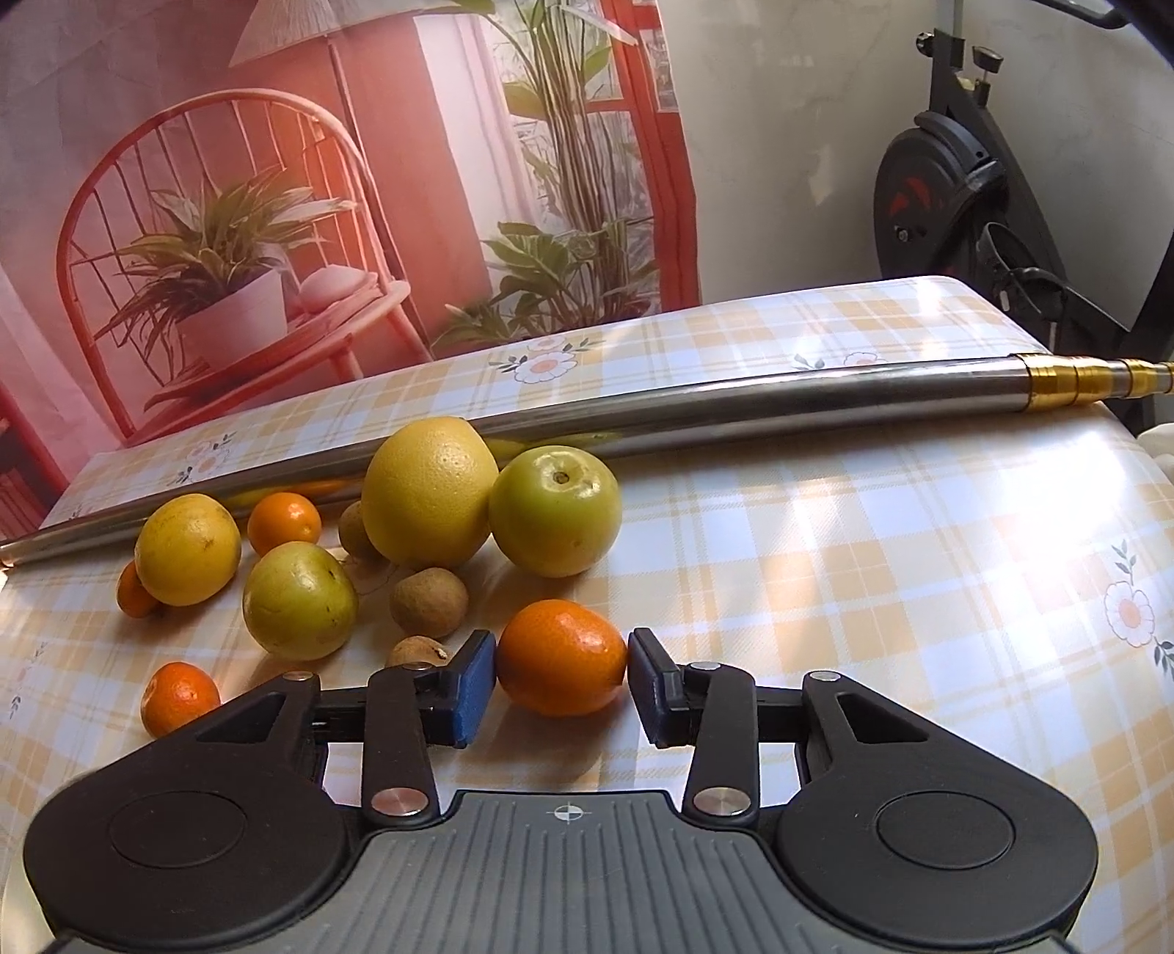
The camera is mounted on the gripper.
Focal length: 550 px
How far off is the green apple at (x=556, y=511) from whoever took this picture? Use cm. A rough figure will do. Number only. 18
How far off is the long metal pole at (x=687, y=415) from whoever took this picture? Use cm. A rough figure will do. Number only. 22
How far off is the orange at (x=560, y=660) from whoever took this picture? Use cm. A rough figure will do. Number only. 13
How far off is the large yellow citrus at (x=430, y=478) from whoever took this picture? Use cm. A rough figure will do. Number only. 19
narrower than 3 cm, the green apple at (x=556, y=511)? nope
